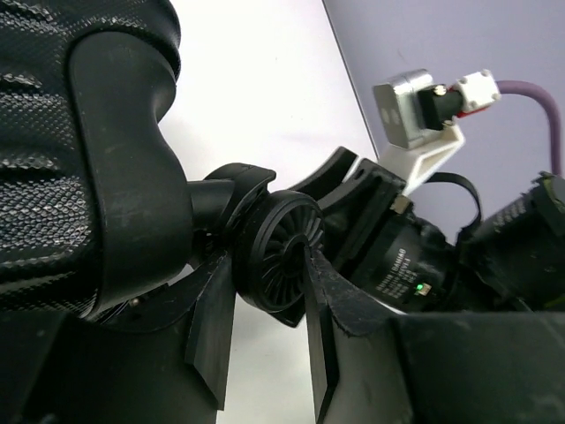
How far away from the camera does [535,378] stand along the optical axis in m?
0.029

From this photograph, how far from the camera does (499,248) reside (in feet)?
0.635

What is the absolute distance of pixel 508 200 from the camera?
20.39 inches

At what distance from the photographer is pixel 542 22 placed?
47.3 centimetres

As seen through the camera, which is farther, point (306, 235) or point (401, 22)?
point (401, 22)

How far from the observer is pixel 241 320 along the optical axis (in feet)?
1.121

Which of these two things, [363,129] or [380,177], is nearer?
[380,177]

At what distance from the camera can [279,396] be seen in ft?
1.116

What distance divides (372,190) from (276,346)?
8.92 inches

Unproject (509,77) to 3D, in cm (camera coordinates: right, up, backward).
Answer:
(33.4, 20.4, -50.5)

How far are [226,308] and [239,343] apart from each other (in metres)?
0.230

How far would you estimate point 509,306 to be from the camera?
0.627 feet

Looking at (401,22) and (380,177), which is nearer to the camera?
(380,177)

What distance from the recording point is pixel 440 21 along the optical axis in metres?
0.568

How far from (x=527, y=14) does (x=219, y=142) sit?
48.0 cm

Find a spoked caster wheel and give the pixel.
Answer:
(281, 266)

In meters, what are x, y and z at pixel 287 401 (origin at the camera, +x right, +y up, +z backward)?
(0.000, -0.192, -0.344)

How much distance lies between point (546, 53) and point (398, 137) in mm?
435
